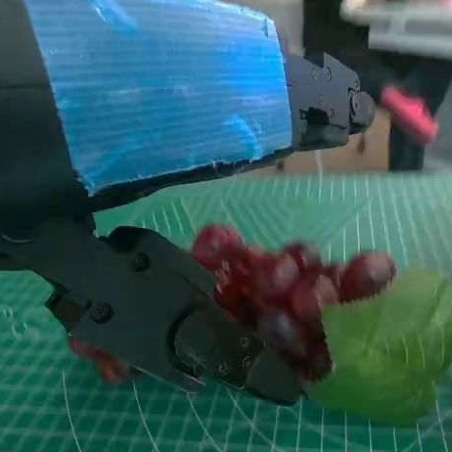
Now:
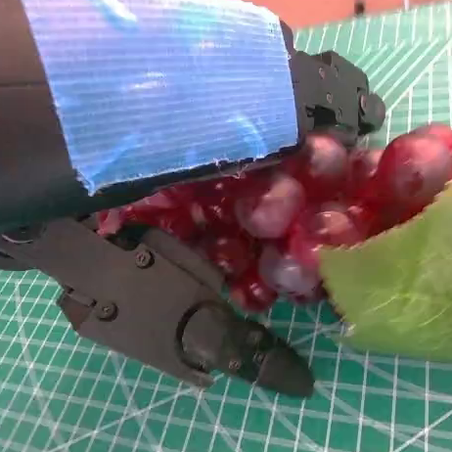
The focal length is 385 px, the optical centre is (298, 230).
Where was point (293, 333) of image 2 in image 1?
[258, 408]
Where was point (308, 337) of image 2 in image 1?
[272, 411]
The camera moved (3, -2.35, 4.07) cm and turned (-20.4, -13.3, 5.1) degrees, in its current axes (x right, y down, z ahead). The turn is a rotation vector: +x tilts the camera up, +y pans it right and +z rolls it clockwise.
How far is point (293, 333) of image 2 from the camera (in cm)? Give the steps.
Same point in image 1: (258, 408)
Lens distortion: small
Corrected for the turn = (258, 408) rotated by (20.4, 13.3, -5.1) degrees = (357, 259)
Parallax in y = 259 − 333 = -74 px
Pixels from centre = 259 − 230 = 29 px
Depth = (focal length × move down − pixels from centre × move ahead) / parallax = (385 × (-2.35) − 29 × 4.07) / (-74) = (-904.75 − 118.03) / (-74) = -1022.78 / (-74) = 13.8 cm
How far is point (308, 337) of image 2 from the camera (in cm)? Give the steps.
Same point in image 1: (272, 411)
Lens distortion: small
Corrected for the turn = (272, 411) rotated by (20.4, 13.3, -5.1) degrees = (370, 261)
Parallax in y = 261 − 337 = -76 px
Pixels from centre = 261 − 230 = 31 px
Depth = (focal length × move down − pixels from centre × move ahead) / parallax = (385 × (-2.35) − 31 × 4.07) / (-76) = (-904.75 − 126.17) / (-76) = -1030.92 / (-76) = 13.6 cm
